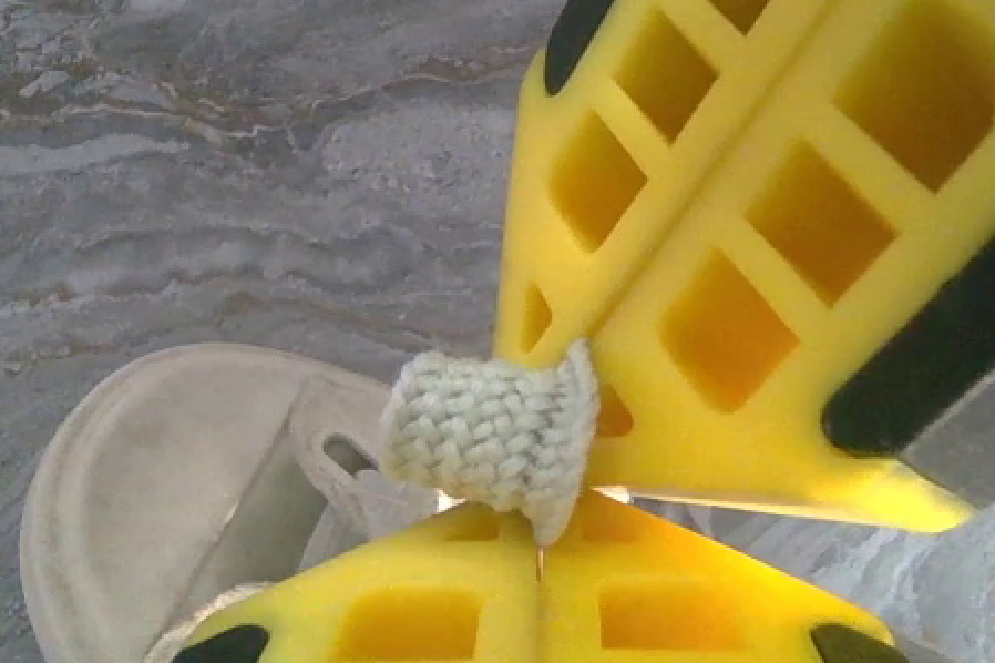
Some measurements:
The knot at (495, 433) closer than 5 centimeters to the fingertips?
Yes
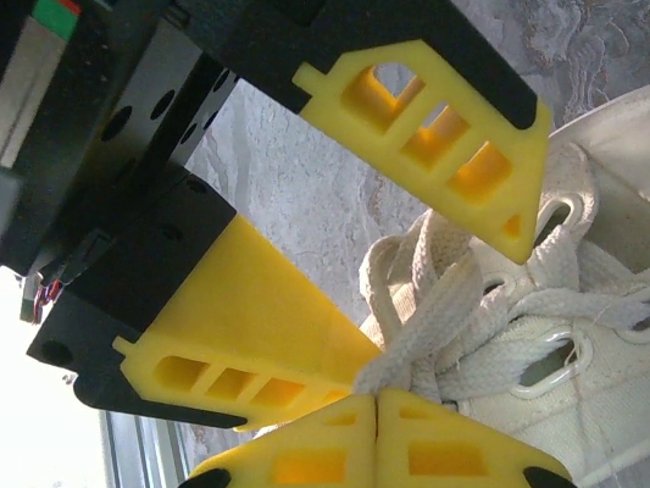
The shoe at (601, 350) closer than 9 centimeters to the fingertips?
Yes
